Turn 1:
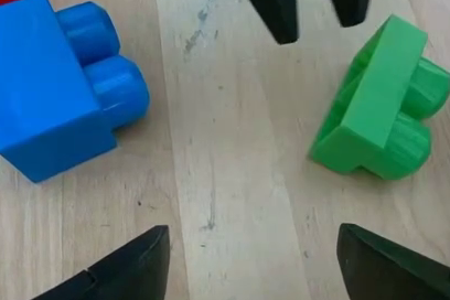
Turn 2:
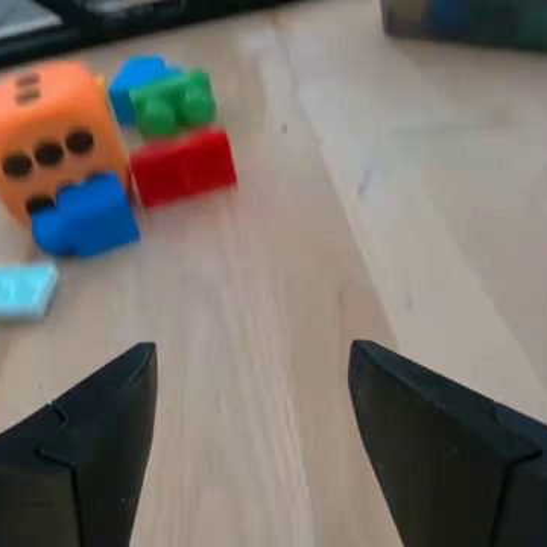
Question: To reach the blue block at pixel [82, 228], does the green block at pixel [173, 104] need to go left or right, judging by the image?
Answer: Left.

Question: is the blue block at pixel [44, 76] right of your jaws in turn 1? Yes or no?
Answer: No.

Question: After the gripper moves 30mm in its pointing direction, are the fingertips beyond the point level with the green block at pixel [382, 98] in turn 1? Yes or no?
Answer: No.

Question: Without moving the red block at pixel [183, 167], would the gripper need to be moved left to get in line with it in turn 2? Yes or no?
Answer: Yes.

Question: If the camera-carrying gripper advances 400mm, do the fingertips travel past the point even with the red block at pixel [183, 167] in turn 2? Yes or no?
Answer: Yes.

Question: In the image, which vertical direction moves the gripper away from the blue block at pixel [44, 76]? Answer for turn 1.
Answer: Down.

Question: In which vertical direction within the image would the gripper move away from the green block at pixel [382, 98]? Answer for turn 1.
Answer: Down.

